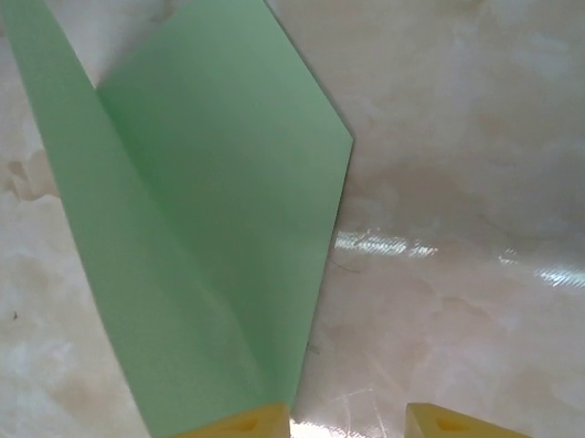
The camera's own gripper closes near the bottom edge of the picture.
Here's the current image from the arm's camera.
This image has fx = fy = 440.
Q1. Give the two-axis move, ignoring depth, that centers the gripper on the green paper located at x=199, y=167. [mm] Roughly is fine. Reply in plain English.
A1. 67mm to the left and 24mm up to line up with the green paper.

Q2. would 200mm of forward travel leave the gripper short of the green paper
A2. No.

